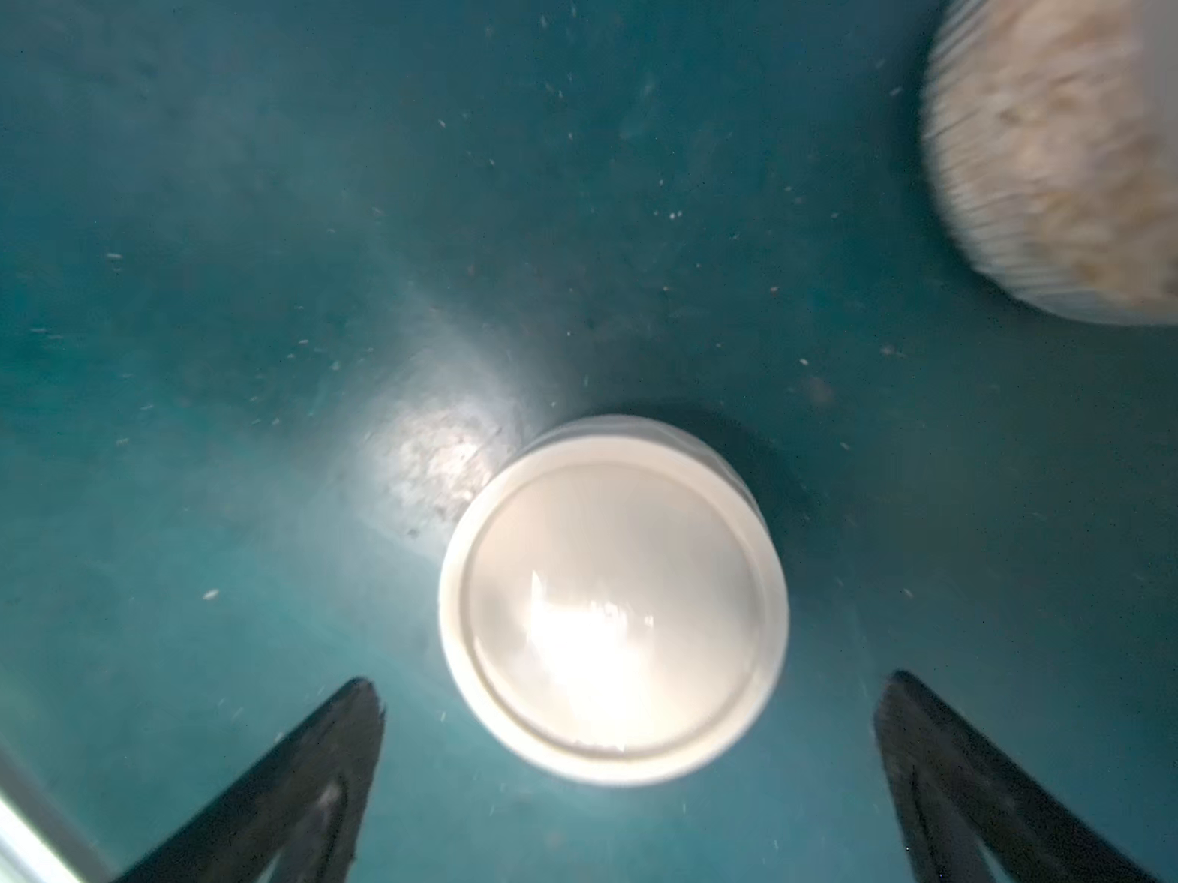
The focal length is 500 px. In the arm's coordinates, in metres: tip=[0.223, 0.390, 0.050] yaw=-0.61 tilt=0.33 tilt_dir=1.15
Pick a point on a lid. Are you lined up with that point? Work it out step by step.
Lid: pixel (612, 586)
Where the gripper would land: (625, 645)
Error right in the image ≈ -0.003 m
Error up in the image ≈ 0.014 m
Image right, in the arm's axes = (cos(yaw), sin(yaw)) = (cos(-0.61), sin(-0.61)) = (0.820, -0.573)
Image up, in the arm's axes = (-sin(yaw), cos(yaw)) = (0.573, 0.820)
Move = error right * image right + error up * image up = -0.003 * (0.820, -0.573) + 0.014 * (0.573, 0.820) = (0.006, 0.013) m
Goal = tip + move = (0.223, 0.390) + (0.006, 0.013) = (0.229, 0.403) m
Distance to move = sqrt(0.006^2 + 0.013^2) = 0.014 m
Lined up (within 0.02 m)? 0.014 < 0.02, so yes
